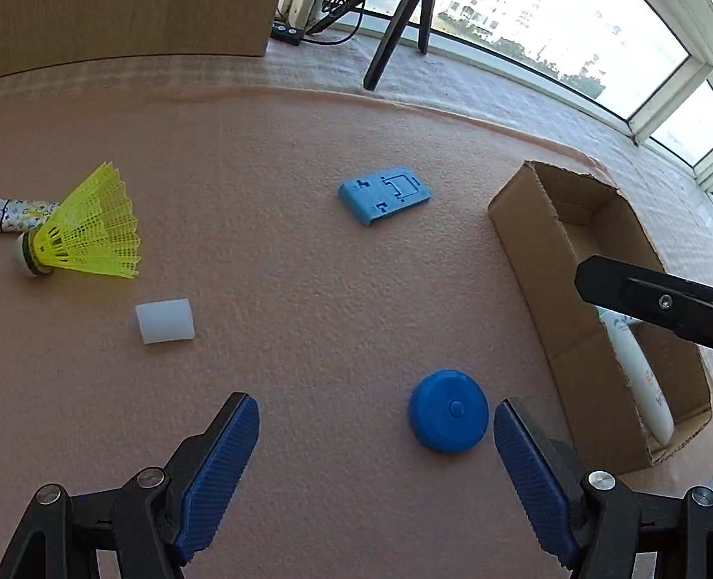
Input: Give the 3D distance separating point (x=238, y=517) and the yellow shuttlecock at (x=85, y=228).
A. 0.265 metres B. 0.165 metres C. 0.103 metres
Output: B. 0.165 metres
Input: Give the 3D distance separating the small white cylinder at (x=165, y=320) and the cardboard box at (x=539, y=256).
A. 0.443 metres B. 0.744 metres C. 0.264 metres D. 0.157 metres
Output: C. 0.264 metres
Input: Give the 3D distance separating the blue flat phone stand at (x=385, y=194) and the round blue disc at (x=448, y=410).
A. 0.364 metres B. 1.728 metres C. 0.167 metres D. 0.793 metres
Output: C. 0.167 metres
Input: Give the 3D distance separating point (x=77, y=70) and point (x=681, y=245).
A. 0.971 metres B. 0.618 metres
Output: A. 0.971 metres
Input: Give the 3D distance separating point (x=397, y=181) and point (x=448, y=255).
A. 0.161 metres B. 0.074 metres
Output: B. 0.074 metres
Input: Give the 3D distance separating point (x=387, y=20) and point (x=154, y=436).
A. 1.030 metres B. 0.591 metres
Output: B. 0.591 metres
